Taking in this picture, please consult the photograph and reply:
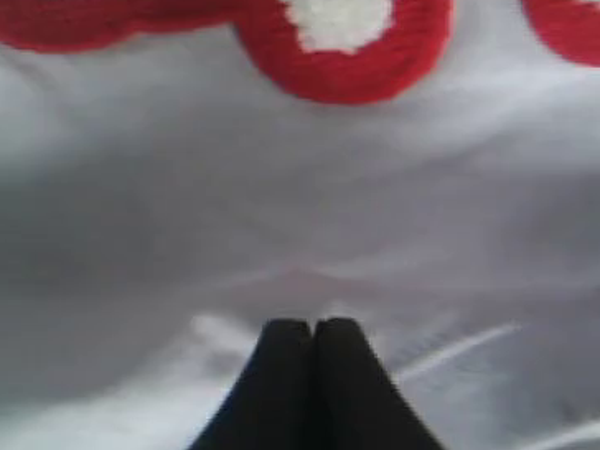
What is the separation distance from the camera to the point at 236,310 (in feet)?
0.524

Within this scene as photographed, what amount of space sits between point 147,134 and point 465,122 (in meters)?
0.061

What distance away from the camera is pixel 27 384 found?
15.6 centimetres

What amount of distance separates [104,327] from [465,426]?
0.076 m

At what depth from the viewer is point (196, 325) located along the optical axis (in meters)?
0.159

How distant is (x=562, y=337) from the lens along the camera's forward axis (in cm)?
17.5

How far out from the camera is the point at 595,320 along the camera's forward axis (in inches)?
6.90

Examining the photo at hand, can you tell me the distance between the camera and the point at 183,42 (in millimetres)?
141

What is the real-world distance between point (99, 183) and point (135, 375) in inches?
1.50

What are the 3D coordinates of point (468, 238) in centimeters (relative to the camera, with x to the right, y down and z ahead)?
(3.5, 0.3, 16.7)

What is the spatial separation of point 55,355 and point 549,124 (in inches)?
4.13

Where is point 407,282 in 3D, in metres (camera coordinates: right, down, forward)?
(0.022, 0.012, 0.168)

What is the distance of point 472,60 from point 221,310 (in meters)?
0.068

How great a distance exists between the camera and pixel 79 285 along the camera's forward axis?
5.99 inches

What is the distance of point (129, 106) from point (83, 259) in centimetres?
3.0

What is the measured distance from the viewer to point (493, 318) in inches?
6.82

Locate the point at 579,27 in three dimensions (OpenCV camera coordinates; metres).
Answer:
(0.052, -0.036, 0.147)

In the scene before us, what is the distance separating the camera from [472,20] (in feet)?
0.481
